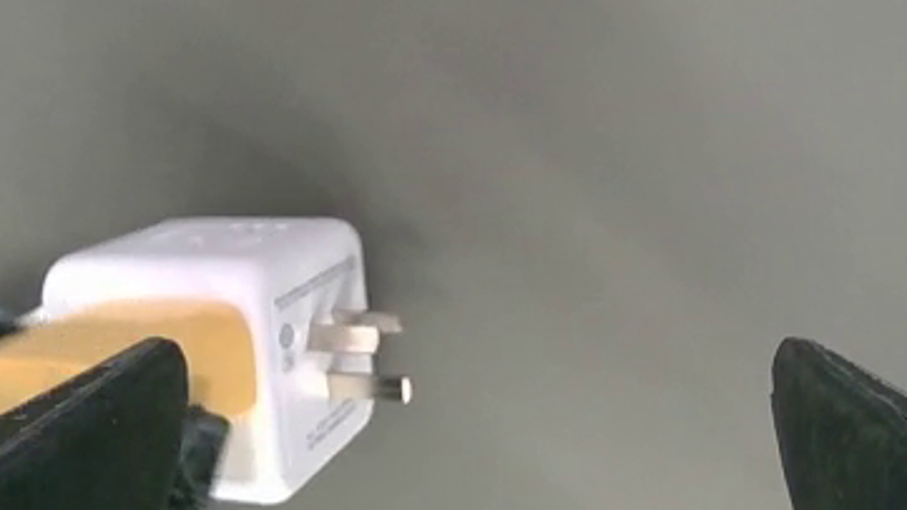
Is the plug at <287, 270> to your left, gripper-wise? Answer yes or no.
Yes.
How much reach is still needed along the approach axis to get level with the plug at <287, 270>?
Around 0.057 m.
